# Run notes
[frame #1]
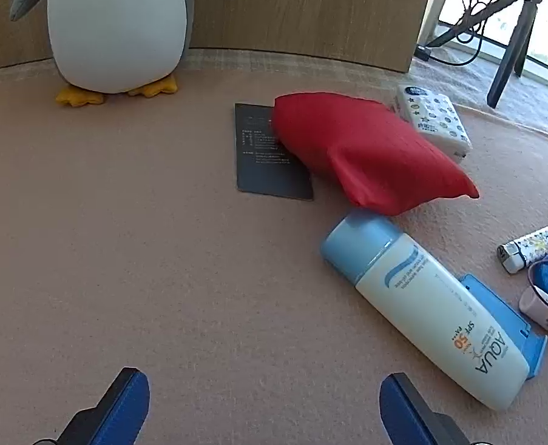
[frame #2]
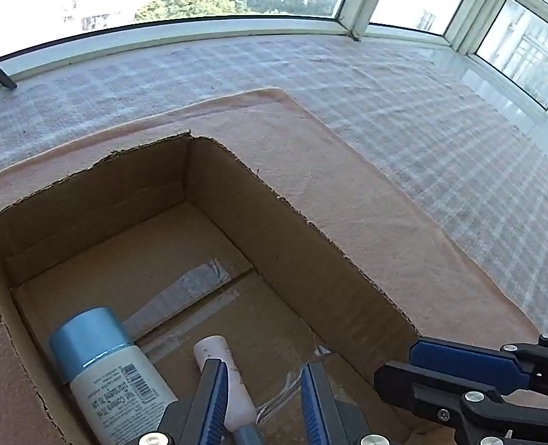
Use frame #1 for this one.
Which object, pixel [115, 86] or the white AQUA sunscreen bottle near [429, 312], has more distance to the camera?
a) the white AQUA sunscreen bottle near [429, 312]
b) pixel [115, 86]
b

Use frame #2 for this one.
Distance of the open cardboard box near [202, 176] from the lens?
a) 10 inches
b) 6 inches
a

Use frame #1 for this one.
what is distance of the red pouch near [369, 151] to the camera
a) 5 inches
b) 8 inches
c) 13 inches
b

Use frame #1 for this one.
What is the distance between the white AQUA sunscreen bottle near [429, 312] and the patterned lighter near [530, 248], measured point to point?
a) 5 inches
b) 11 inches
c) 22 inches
a

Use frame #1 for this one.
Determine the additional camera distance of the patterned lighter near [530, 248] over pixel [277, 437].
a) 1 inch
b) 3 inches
b

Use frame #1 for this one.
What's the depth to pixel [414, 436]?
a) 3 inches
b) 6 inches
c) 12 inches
a

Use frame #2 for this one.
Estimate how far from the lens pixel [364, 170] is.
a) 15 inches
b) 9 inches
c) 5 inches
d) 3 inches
a

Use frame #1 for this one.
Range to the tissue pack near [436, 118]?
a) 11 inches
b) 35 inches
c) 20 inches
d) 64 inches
a

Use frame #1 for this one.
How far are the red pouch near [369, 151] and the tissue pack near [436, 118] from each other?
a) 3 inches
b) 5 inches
b

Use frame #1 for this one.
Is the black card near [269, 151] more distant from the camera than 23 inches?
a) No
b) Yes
a

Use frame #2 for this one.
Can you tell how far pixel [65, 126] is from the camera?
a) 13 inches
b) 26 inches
a

